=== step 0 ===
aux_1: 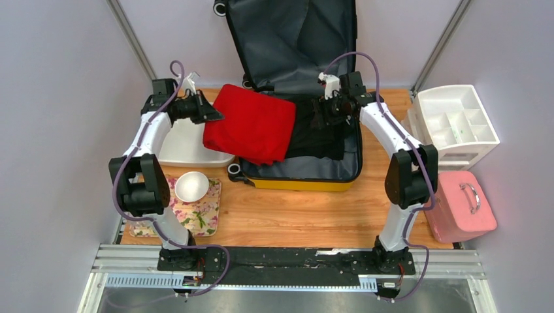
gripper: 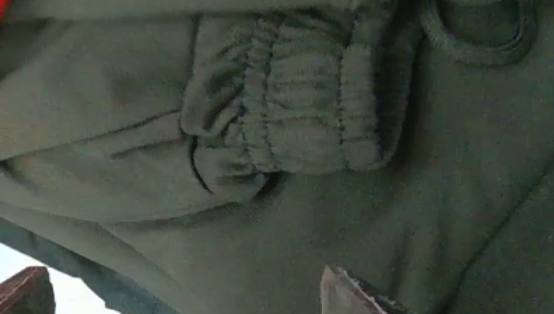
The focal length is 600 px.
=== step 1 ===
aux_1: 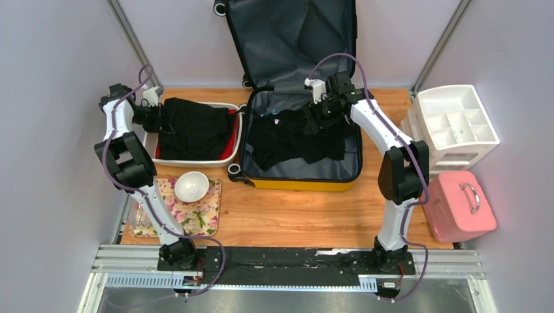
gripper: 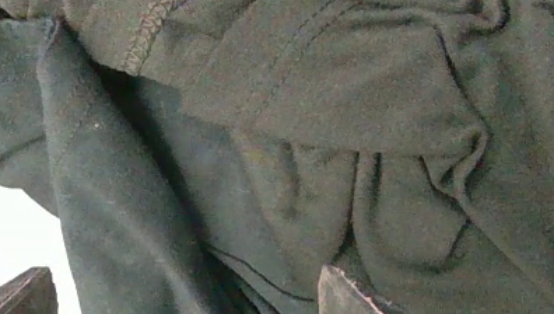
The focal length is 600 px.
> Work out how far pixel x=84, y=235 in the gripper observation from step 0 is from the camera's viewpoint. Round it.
around 8 in
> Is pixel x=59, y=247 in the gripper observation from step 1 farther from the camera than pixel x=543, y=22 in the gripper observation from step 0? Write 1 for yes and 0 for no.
1
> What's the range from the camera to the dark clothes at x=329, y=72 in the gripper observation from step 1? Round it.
around 7 in
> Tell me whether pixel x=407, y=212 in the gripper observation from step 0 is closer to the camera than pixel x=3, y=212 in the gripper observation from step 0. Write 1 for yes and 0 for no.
1
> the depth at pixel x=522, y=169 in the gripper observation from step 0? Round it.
around 7 in
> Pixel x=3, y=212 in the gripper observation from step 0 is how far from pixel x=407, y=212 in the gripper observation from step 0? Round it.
around 6 in
